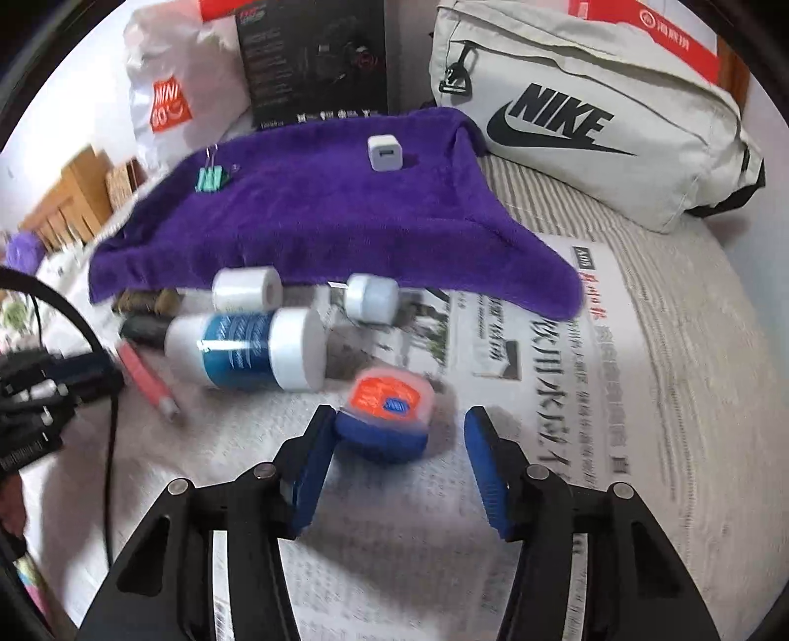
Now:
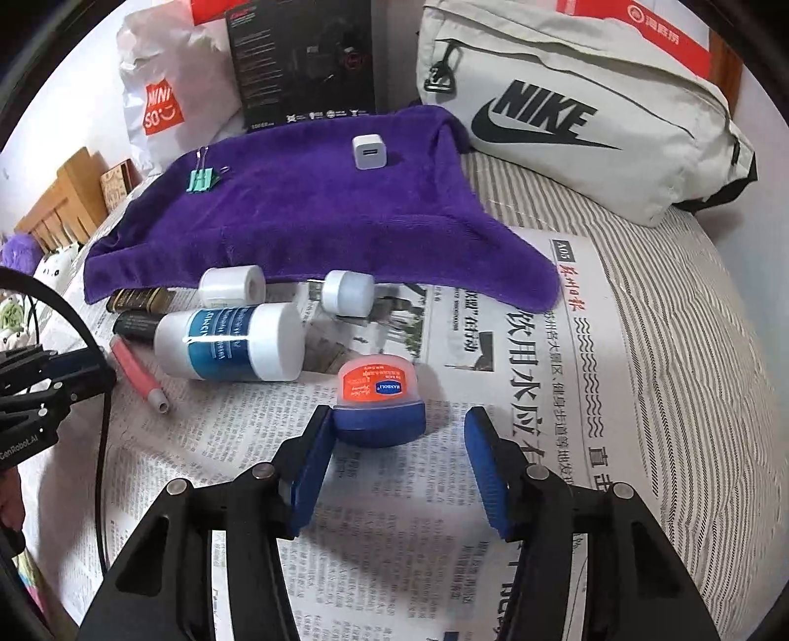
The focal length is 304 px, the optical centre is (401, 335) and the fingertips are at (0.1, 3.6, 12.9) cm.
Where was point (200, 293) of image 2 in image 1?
[214, 296]
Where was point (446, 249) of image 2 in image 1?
[466, 253]
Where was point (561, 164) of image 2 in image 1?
[577, 169]
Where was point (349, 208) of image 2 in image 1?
[362, 209]
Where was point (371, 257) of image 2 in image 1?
[388, 260]
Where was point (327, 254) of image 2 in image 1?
[341, 255]
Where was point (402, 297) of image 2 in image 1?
[426, 303]
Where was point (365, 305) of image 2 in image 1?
[390, 311]
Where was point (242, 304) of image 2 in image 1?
[259, 308]
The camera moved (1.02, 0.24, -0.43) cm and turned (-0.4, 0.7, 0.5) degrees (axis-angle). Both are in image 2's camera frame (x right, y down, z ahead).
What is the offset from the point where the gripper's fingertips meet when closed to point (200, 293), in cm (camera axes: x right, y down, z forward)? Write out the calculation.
In image 1: (214, 296)
Lens distortion: too large to triangulate
Depth by eye ≈ 14.2 cm
Right of the camera ≈ -11.2 cm
Down from the camera ≈ -2.3 cm
From the fingertips = (right, down, depth) − fingertips = (-11.2, -2.3, 14.2) − (0.1, 3.6, 12.9) = (-11.3, -5.9, 1.3) cm
Is that point where the fingertips would close? no
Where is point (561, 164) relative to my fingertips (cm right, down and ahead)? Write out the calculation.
In image 1: (577, 169)
Lens distortion: too large to triangulate
Depth by eye ≈ 22.3 cm
Right of the camera ≈ 15.0 cm
Down from the camera ≈ -16.0 cm
From the fingertips = (right, down, depth) − fingertips = (15.0, -16.0, 22.3) − (0.1, 3.6, 12.9) = (14.9, -19.6, 9.4) cm
Is that point where the fingertips would close? no
